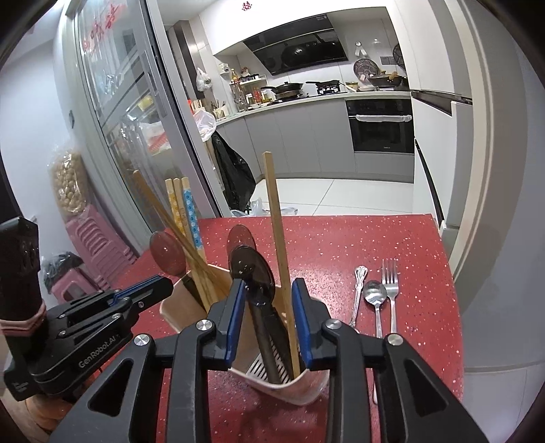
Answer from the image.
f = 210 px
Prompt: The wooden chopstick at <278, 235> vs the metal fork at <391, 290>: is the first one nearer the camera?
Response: yes

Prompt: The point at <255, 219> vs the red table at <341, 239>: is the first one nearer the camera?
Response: no

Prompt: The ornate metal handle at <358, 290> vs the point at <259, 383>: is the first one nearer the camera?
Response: no

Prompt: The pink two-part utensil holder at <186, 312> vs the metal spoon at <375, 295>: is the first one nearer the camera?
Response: yes

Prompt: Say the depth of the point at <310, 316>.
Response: It's about 8.6 cm away.

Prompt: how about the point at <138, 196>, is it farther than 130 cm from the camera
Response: no

